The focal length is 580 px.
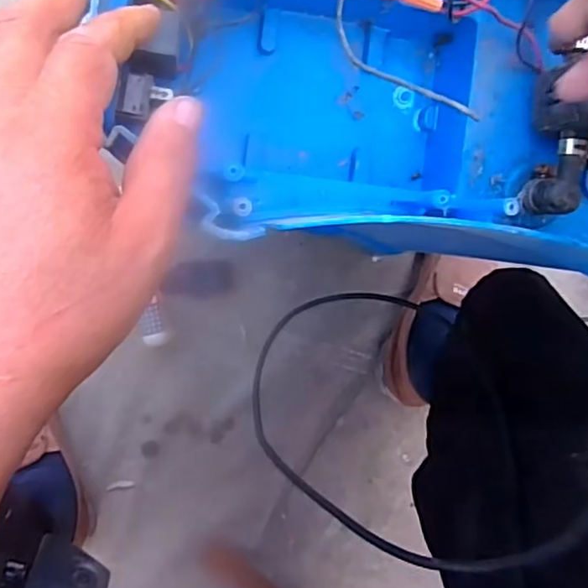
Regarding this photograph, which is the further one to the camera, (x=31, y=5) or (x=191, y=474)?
(x=191, y=474)

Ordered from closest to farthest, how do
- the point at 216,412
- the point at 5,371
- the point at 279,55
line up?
the point at 5,371
the point at 279,55
the point at 216,412

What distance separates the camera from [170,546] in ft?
2.35

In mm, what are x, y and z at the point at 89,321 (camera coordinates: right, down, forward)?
(-65, 8, 182)

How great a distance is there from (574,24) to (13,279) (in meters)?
0.23

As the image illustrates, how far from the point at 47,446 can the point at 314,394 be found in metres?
0.31

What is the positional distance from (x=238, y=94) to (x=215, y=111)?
0.70 inches

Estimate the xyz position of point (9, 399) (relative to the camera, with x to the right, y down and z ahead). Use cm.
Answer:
(-8.6, 3.1, 17.5)

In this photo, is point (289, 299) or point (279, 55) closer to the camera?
point (279, 55)

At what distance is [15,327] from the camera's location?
6.72 inches

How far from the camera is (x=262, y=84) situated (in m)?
0.34

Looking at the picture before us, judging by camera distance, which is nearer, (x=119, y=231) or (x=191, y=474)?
(x=119, y=231)

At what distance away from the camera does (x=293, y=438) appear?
74.5 centimetres

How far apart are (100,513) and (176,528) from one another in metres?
0.09

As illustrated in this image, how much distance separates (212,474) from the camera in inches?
28.07

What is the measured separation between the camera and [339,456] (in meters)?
0.76

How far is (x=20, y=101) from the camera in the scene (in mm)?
175

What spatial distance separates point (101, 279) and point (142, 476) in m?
0.58

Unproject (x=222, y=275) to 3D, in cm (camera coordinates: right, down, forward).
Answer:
(-8.5, -2.5, 66.7)

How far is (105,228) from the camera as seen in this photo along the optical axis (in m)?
0.18

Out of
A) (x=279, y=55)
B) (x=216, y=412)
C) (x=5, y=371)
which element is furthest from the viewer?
(x=216, y=412)

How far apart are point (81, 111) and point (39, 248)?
4.7 cm

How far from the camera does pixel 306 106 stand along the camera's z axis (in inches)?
13.82
